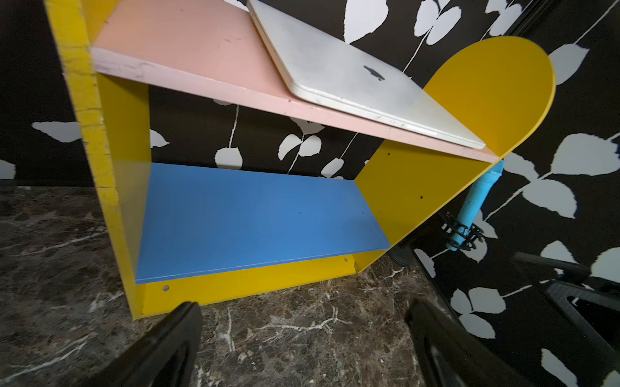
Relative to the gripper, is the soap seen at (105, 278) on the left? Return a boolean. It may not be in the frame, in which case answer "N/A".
N/A
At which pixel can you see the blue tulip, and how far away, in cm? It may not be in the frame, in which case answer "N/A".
N/A
